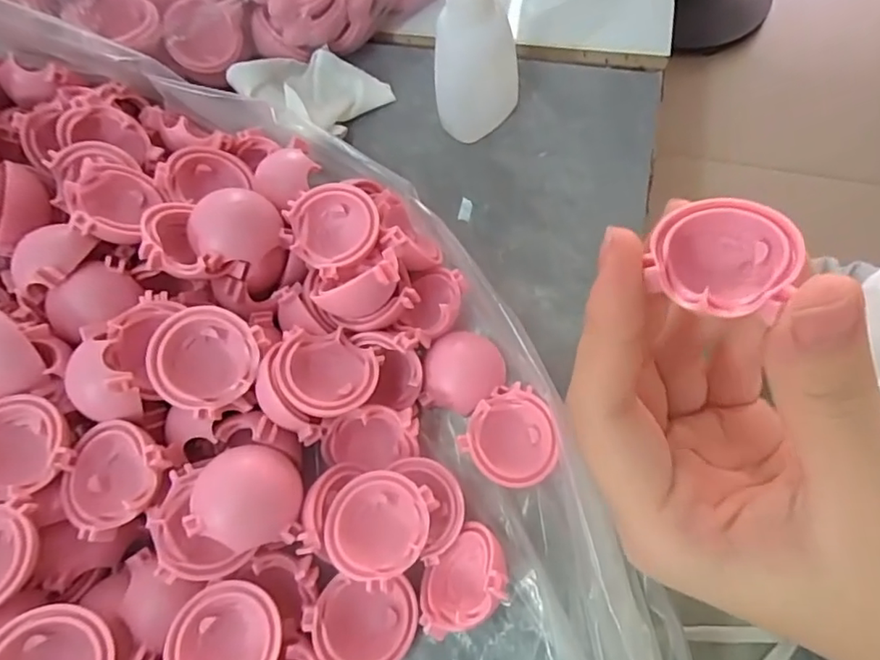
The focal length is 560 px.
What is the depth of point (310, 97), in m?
0.224
